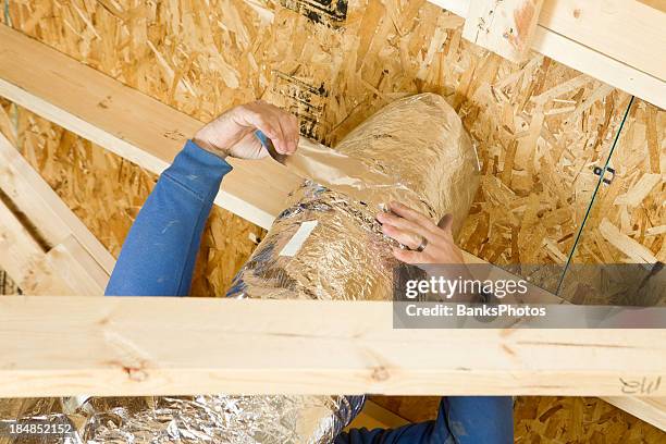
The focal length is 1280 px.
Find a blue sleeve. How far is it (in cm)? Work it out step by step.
Pixel: (170, 227)
Edges: (135, 295), (207, 151)
Span in pixels = √((207 − 135)² + (295 − 151)²) = 161 px
Actual span ≈ 23.6 cm
Distance = focal length × actual span / span in pixels = 1280 × 23.6 / 161 = 187.6 cm
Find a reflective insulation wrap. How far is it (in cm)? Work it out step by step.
Pixel: (352, 222)
Edges: (230, 296), (458, 120)
Span in pixels = √((458 − 230)² + (296 − 120)²) = 288 px
Actual span ≈ 40.0 cm
Distance = focal length × actual span / span in pixels = 1280 × 40.0 / 288 = 177.8 cm
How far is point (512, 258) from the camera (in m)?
2.101
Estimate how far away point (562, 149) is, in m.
1.946
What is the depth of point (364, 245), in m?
1.714
